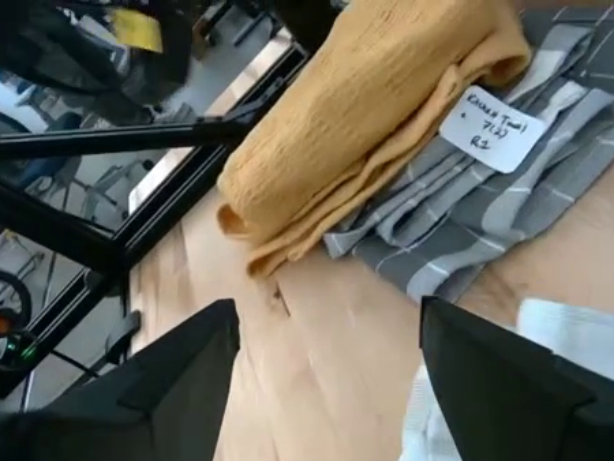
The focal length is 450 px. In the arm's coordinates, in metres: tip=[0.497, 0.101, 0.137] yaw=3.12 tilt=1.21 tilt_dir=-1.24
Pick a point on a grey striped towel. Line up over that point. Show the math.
Grey striped towel: at (536, 162)
Going straight down, the gripper lands at: (533, 452)
Error right in the picture: about 0.054 m
Error up in the picture: about 0.130 m
Picture right, in the arm's axes = (cos(yaw), sin(yaw)) = (cos(3.12), sin(3.12)) = (-1.000, 0.022)
Picture up, in the arm's axes = (-sin(yaw), cos(yaw)) = (-0.022, -1.000)
Move = error right * picture right + error up * picture up = 0.054 * (-1.000, 0.022) + 0.130 * (-0.022, -1.000) = (-0.057, -0.129) m
Goal = tip + move = (0.497, 0.101) + (-0.057, -0.129) = (0.440, -0.028) m
Length of the move = sqrt((-0.057)^2 + (-0.129)^2) = 0.141 m
Lined up before moving (within 0.02 m)? 0.141 >= 0.02, so no
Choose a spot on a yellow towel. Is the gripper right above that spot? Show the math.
Yellow towel: at (373, 94)
Going straight down, the gripper lands at: (533, 452)
Error right in the picture: about -0.005 m
Error up in the picture: about 0.197 m
Picture right, in the arm's axes = (cos(yaw), sin(yaw)) = (cos(3.12), sin(3.12)) = (-1.000, 0.022)
Picture up, in the arm's axes = (-sin(yaw), cos(yaw)) = (-0.022, -1.000)
Move = error right * picture right + error up * picture up = -0.005 * (-1.000, 0.022) + 0.197 * (-0.022, -1.000) = (0.001, -0.197) m
Goal = tip + move = (0.497, 0.101) + (0.001, -0.197) = (0.498, -0.096) m
Length of the move = sqrt(0.001^2 + (-0.197)^2) = 0.197 m
Lined up (within 0.02 m)? 0.197 >= 0.02, so no
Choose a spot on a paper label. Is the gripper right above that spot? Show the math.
Paper label: at (489, 130)
Going straight down, the gripper lands at: (533, 452)
Error right in the picture: about 0.042 m (measured parallel to the ground, though from here the point appears left of the landing spot)
Error up in the picture: about 0.160 m
Picture right, in the arm's axes = (cos(yaw), sin(yaw)) = (cos(3.12), sin(3.12)) = (-1.000, 0.022)
Picture up, in the arm's axes = (-sin(yaw), cos(yaw)) = (-0.022, -1.000)
Move = error right * picture right + error up * picture up = 0.042 * (-1.000, 0.022) + 0.160 * (-0.022, -1.000) = (-0.046, -0.159) m
Goal = tip + move = (0.497, 0.101) + (-0.046, -0.159) = (0.451, -0.058) m
Length of the move = sqrt((-0.046)^2 + (-0.159)^2) = 0.166 m
Lined up (within 0.02 m)? 0.166 >= 0.02, so no
